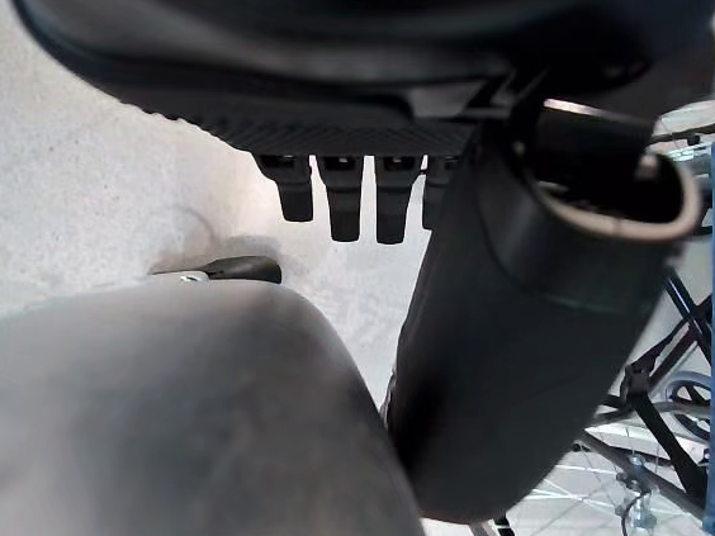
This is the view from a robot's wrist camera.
depth of the surface at column 271, row 302
I need it in inches. -> 4.3 inches
depth of the surface at column 127, row 131
I need it in inches. -> 24.7 inches
depth of the surface at column 540, row 134
I need it in inches. -> 2.0 inches
depth of the surface at column 60, row 81
I need it in inches. -> 23.6 inches
depth of the surface at column 648, row 161
I need it in inches. -> 2.0 inches
depth of the surface at column 424, row 295
I need it in inches. -> 2.5 inches
the depth at the surface at column 342, row 501, in inches? -> 2.6 inches
